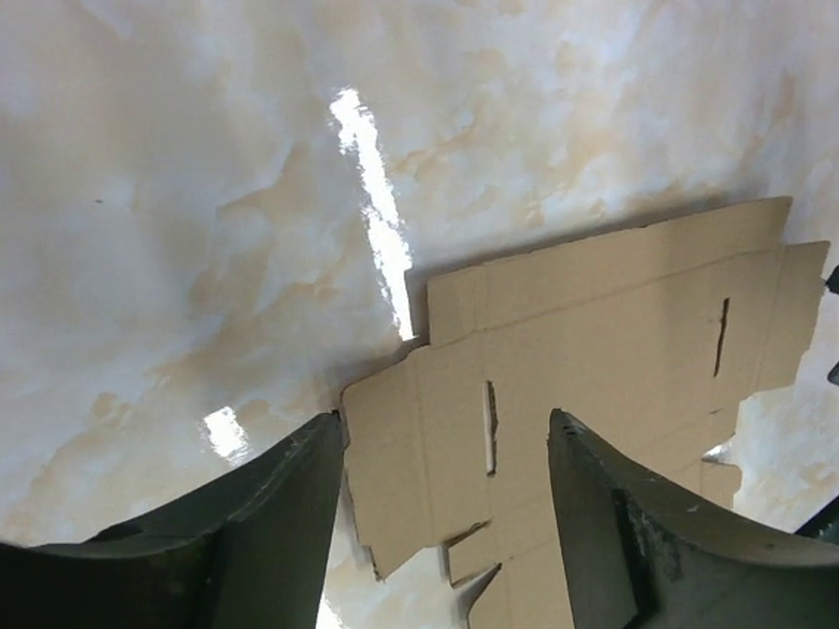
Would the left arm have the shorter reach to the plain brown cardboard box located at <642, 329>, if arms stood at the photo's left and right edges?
no
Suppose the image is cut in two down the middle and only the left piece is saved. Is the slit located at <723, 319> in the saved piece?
no
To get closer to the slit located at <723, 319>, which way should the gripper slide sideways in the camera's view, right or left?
right
